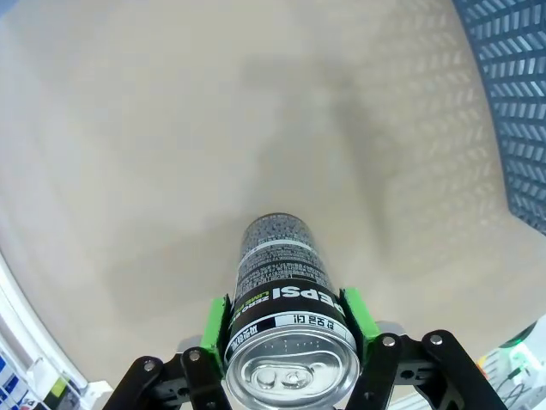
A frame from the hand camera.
How much greater is the camera distance to the point at (55, 324) than to the can at pixel (282, 286)? Round it. Answer in a sentence.
It's 0.15 m deeper.

How much greater is the camera distance to the point at (75, 220) than to the point at (320, 315)? Round it. Answer in a sentence.
It's 0.14 m deeper.

In this image, is the point at (41, 215) over 0.1 m away from the camera?
yes

Please report the distance between the lens and the point at (506, 218). Round it. Answer in a sentence.
It's 0.25 m away.

How far into the scene is the point at (276, 87), counting from the camera? Round it. Tell me briefly.
Looks like 0.22 m.

Measure how far the point at (506, 218) and the can at pixel (282, 286) are from each other. Round it. Tell me briefly.
approx 0.27 m

Depth reading at the point at (452, 192)? Round it. Tell me briefly.
0.25 m, roughly.

